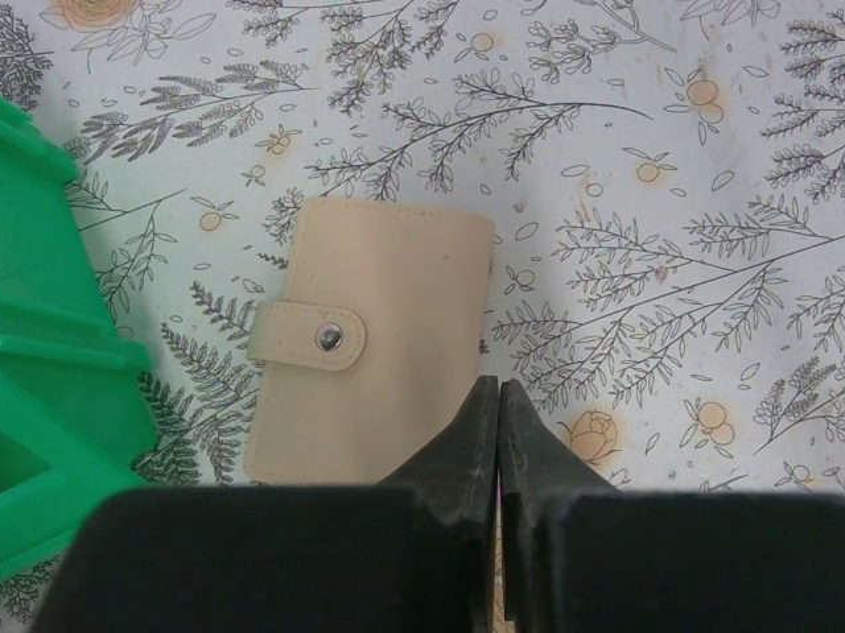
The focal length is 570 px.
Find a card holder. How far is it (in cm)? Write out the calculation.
Location: (362, 343)
Edges: (251, 333), (477, 359)
Size in the image = √((477 - 251)² + (359 - 333)²) = 227 px
Actual size ≈ 8.0 cm
Distance from the camera = focal length · actual size / size in the image = 570 · 8.0 / 227 = 20.1 cm
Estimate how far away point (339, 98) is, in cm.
23.9
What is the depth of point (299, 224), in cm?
21.1
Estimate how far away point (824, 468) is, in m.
0.20
